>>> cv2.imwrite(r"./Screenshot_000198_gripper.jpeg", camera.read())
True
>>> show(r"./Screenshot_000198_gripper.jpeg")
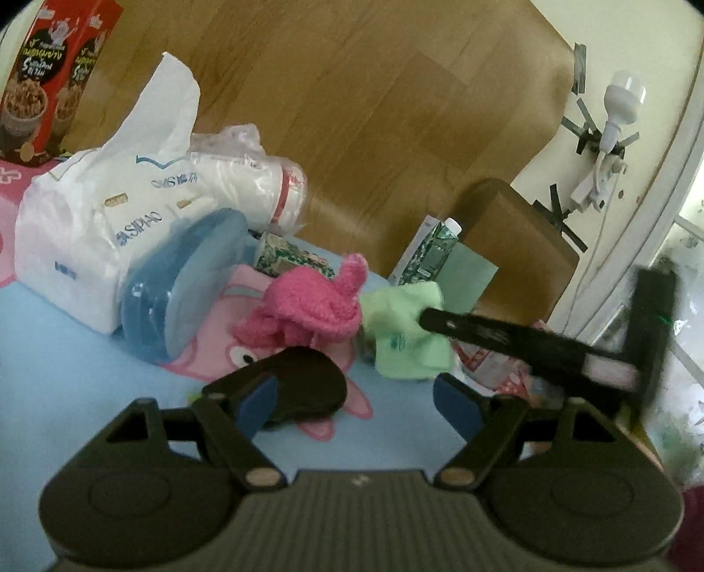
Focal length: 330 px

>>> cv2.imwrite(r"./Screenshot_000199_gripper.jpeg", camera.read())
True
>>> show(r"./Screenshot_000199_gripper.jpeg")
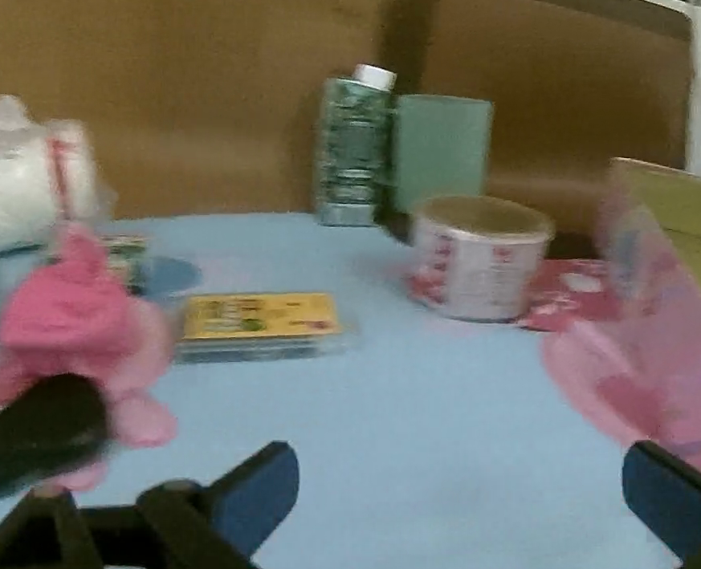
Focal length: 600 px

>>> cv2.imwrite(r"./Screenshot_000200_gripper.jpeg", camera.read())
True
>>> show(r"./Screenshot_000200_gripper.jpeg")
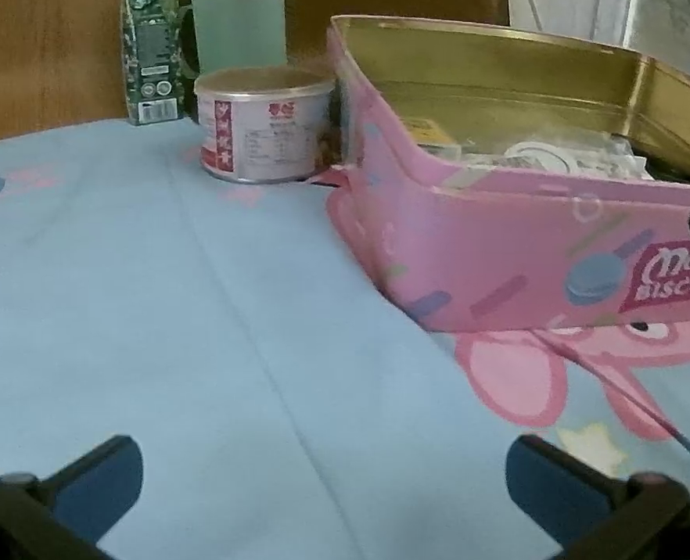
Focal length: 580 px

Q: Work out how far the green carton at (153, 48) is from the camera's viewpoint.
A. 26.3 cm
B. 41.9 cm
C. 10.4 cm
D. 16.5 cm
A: B. 41.9 cm
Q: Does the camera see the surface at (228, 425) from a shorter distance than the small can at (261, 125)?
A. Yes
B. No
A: A. Yes
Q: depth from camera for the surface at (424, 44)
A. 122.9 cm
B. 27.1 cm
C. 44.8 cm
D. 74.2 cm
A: C. 44.8 cm
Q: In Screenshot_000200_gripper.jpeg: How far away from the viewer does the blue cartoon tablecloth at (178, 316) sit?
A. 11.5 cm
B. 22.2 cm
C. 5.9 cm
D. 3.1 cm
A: B. 22.2 cm
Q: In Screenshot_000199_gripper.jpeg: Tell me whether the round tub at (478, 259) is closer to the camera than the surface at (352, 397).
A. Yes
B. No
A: B. No
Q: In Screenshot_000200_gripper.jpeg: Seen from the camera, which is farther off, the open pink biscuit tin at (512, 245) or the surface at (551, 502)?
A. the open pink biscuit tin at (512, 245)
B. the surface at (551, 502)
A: A. the open pink biscuit tin at (512, 245)
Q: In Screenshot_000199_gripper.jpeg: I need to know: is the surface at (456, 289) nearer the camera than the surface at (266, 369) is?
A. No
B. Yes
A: A. No
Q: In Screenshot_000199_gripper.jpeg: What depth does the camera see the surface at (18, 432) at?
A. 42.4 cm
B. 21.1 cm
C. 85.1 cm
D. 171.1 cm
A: B. 21.1 cm
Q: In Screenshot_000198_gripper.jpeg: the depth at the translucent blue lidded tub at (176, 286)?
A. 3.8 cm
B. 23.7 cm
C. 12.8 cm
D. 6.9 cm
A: C. 12.8 cm
